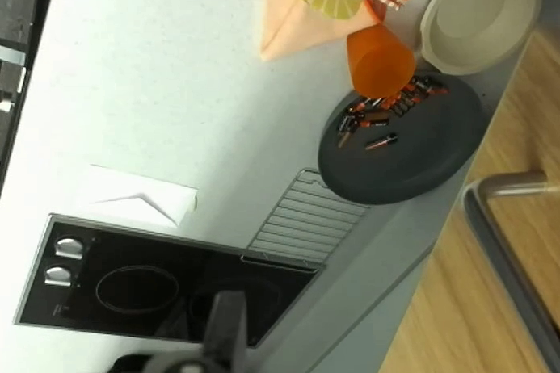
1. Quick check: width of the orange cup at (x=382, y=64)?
81 mm
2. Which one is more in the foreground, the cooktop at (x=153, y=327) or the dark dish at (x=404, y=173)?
the dark dish
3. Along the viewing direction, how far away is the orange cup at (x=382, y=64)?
730 mm
